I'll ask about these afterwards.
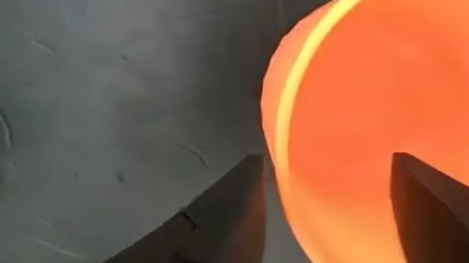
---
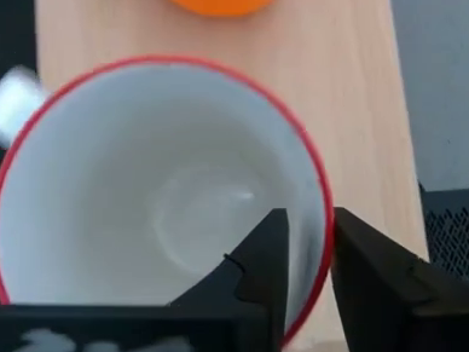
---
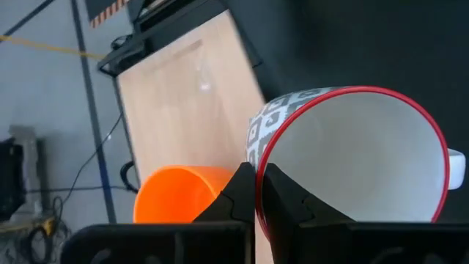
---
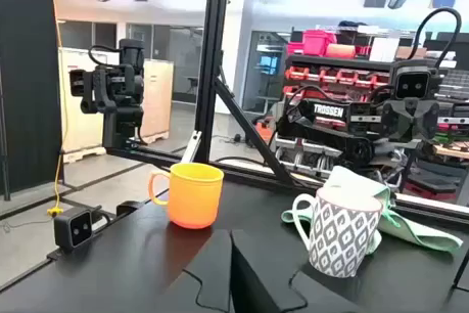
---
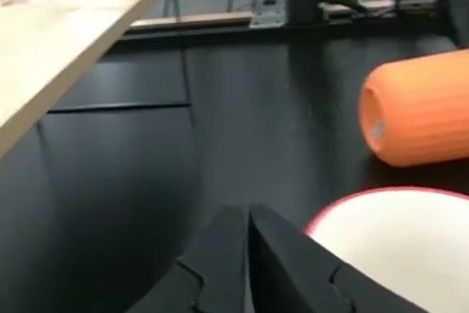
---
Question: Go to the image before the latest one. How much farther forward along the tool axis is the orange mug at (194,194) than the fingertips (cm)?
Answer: 37.5 cm.

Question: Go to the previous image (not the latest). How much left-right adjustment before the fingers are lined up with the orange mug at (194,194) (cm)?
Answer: 1.0 cm to the left.

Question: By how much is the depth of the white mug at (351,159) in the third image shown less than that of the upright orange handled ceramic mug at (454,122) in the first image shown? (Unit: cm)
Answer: 2.1 cm.

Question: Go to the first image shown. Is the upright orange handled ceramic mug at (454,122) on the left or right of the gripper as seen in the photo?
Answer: Right.

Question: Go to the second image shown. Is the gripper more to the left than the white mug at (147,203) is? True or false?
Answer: False.

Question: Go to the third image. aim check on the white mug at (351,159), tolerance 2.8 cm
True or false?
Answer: False.

